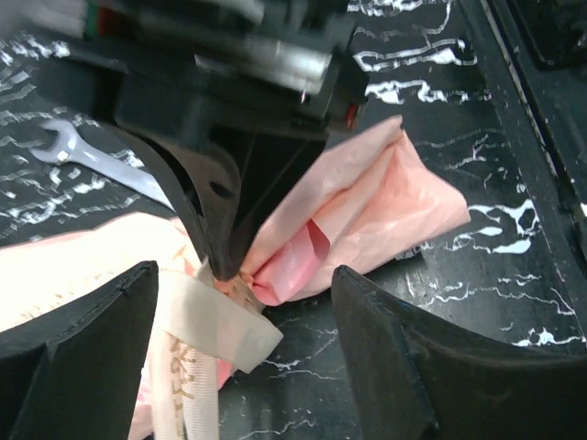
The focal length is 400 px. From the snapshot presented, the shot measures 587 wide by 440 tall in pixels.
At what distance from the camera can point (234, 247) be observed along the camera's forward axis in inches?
6.36

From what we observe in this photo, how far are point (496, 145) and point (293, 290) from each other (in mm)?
223

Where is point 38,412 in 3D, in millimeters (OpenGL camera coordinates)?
(-42, -32, -60)

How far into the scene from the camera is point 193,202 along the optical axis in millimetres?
138

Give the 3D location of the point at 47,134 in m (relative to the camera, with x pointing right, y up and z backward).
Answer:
(-0.252, 0.088, -0.379)

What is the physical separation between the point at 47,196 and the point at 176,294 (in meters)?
0.273

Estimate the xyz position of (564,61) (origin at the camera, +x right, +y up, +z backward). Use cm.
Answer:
(22.2, 13.1, -35.2)

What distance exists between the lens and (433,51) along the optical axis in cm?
37.2

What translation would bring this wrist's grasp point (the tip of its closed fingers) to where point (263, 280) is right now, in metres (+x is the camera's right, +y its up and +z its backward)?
(0.002, -0.015, -0.076)

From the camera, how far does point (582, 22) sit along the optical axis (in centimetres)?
36.3

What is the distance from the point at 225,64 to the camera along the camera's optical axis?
0.085 meters

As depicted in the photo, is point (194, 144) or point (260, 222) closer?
point (194, 144)

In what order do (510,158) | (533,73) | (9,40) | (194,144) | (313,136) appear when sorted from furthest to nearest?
(9,40) → (533,73) → (510,158) → (313,136) → (194,144)

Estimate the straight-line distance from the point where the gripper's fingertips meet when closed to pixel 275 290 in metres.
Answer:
0.072

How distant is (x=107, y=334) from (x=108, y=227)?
193 mm

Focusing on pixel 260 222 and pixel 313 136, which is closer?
pixel 313 136

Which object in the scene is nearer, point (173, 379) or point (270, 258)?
point (173, 379)

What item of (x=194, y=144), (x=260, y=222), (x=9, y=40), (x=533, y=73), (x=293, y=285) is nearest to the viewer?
(x=194, y=144)

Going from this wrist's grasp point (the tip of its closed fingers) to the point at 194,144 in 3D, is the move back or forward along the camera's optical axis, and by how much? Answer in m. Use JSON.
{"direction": "back", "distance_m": 0.064}

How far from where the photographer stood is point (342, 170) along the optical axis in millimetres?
227

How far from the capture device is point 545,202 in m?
0.316

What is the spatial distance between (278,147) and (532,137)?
27.5 cm

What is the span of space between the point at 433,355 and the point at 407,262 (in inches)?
9.65

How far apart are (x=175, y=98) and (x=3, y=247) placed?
0.359 metres

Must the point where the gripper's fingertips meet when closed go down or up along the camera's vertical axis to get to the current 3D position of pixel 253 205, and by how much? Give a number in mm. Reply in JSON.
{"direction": "up", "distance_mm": 25}

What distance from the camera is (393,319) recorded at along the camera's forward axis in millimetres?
92

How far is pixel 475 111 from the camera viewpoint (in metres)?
0.347
